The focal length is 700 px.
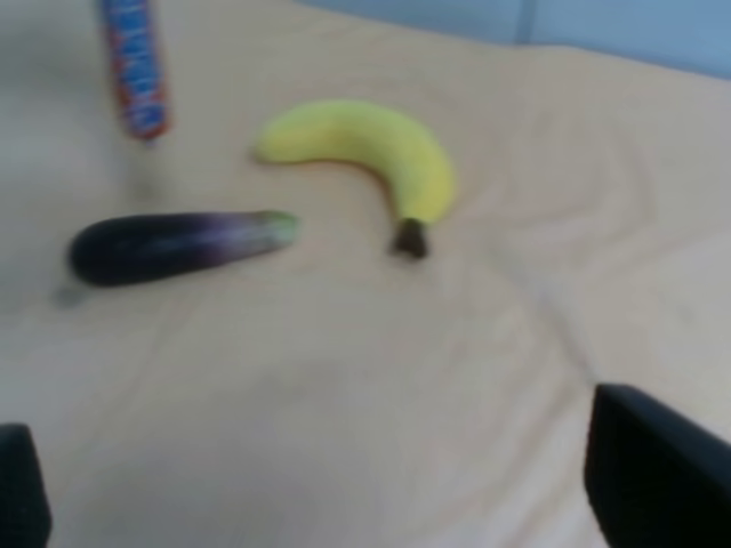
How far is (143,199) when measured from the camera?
542 mm

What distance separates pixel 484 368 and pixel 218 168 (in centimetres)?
27.1

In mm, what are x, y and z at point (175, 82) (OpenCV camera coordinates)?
(-177, -185, 632)

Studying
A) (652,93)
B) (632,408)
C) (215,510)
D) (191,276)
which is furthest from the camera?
(652,93)

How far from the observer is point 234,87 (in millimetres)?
626

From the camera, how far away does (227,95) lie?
61.9cm

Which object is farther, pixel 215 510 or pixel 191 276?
pixel 191 276

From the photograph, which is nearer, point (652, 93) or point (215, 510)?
point (215, 510)

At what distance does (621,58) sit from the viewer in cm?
63.8

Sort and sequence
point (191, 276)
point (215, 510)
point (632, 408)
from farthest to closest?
point (191, 276)
point (215, 510)
point (632, 408)

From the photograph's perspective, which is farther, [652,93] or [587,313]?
[652,93]

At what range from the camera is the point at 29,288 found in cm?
49.0

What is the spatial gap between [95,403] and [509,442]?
252mm

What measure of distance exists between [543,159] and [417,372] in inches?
8.83

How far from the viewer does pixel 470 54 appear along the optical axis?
649 millimetres

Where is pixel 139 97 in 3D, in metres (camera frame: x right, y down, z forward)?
(-0.139, -0.114, 0.421)

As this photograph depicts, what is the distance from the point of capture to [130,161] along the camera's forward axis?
0.568 m

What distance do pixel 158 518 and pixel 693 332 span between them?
34.6 cm

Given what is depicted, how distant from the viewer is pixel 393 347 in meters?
0.453

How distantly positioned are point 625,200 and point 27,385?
0.434 meters

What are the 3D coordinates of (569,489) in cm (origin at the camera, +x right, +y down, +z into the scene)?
(10.9, 11.1, 39.2)

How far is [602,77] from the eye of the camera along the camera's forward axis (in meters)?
0.624

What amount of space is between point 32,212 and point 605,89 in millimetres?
480
